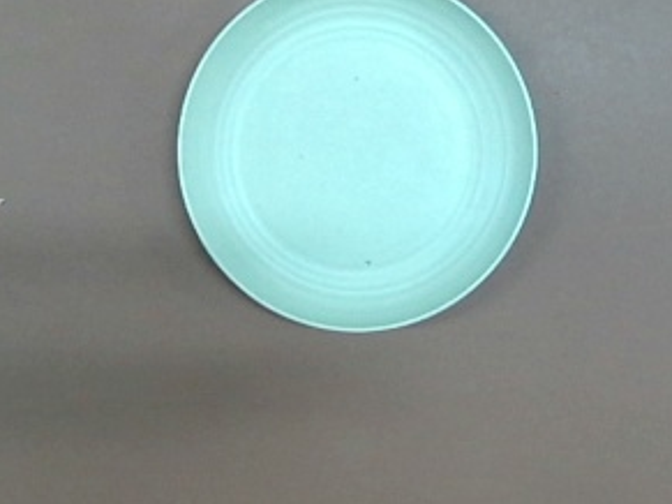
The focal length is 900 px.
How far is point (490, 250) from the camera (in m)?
0.568
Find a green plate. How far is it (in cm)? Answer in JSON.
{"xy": [354, 149], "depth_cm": 57.5}
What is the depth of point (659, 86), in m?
0.578
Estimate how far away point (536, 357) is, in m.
0.600
